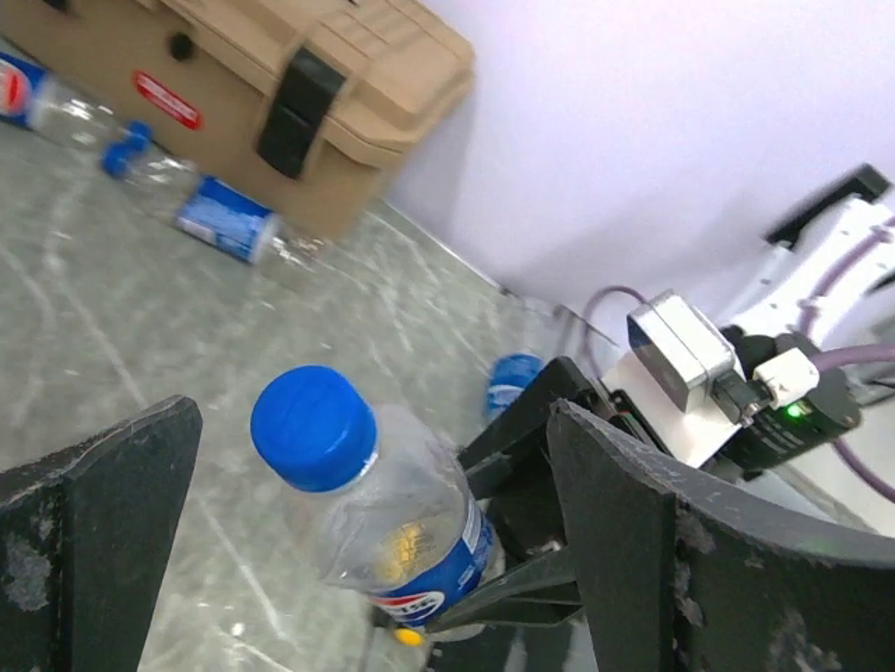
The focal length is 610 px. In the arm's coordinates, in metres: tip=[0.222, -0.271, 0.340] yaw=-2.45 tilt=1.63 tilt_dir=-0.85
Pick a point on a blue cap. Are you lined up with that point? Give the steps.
Blue cap: at (312, 423)
Where the gripper would land if it went straight down: (361, 422)
Error right in the image ≈ -0.011 m
Error up in the image ≈ -0.001 m
Image right, in the arm's axes = (cos(yaw), sin(yaw)) = (cos(-2.45), sin(-2.45)) = (-0.770, -0.638)
Image up, in the arm's axes = (-sin(yaw), cos(yaw)) = (0.638, -0.770)
Move = error right * image right + error up * image up = -0.011 * (-0.770, -0.638) + (-0.001) * (0.638, -0.770) = (0.008, 0.008) m
Goal = tip + move = (0.222, -0.271) + (0.008, 0.008) = (0.230, -0.263) m
Length of the move = sqrt(0.008^2 + 0.008^2) = 0.011 m
Lined up (within 0.02 m)? 0.011 < 0.02, so yes
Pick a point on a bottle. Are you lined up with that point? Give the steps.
Bottle: at (390, 525)
Where the gripper would land if it went straight down: (361, 422)
Error right in the image ≈ 0.029 m
Error up in the image ≈ -0.004 m
Image right, in the arm's axes = (cos(yaw), sin(yaw)) = (cos(-2.45), sin(-2.45)) = (-0.770, -0.638)
Image up, in the arm's axes = (-sin(yaw), cos(yaw)) = (0.638, -0.770)
Move = error right * image right + error up * image up = 0.029 * (-0.770, -0.638) + (-0.004) * (0.638, -0.770) = (-0.025, -0.015) m
Goal = tip + move = (0.222, -0.271) + (-0.025, -0.015) = (0.197, -0.286) m
Length of the move = sqrt((-0.025)^2 + (-0.015)^2) = 0.029 m
Lined up (within 0.02 m)? 0.029 >= 0.02, so no
